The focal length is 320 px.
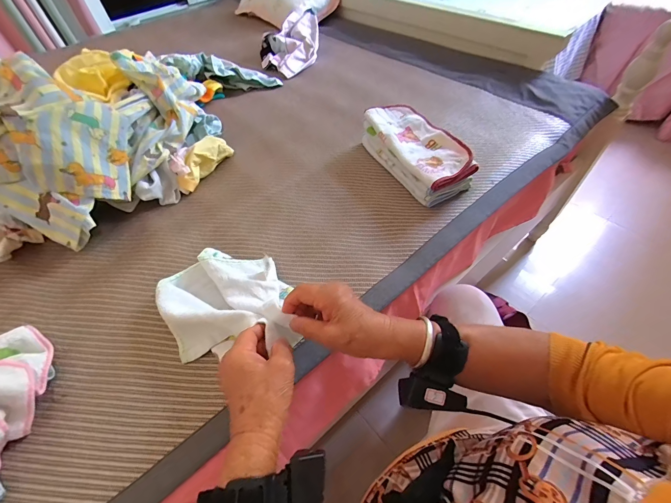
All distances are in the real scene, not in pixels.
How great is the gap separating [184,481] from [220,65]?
0.98 metres

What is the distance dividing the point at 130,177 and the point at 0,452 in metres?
0.45

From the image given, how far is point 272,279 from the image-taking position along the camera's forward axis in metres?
0.50

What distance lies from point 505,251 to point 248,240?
3.703 ft

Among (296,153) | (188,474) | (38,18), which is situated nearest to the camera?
(188,474)

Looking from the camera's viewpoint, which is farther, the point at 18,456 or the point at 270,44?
the point at 270,44

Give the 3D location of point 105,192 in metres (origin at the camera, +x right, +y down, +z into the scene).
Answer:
(-0.419, -0.107, 0.575)

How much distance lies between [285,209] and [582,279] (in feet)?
5.36

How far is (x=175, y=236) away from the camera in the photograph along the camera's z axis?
1.966 feet

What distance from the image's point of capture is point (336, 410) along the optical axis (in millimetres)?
513

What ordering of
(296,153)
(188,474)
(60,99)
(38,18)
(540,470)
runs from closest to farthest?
1. (540,470)
2. (188,474)
3. (60,99)
4. (296,153)
5. (38,18)

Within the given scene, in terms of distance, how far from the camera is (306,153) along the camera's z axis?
2.406 ft

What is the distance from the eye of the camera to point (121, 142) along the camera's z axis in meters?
0.59

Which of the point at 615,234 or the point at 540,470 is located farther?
the point at 615,234

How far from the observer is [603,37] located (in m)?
1.38

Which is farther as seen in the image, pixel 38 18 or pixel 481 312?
pixel 38 18

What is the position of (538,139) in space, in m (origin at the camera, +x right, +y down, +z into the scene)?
(0.455, -0.251, 0.708)

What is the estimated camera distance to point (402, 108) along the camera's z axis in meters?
0.69

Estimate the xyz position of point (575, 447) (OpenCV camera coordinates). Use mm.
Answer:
(180, 148, 237)

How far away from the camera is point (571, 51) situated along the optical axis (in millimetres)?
1405

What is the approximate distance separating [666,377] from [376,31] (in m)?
1.31

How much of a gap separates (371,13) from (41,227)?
3.941 ft

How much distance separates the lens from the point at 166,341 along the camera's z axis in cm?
48.0
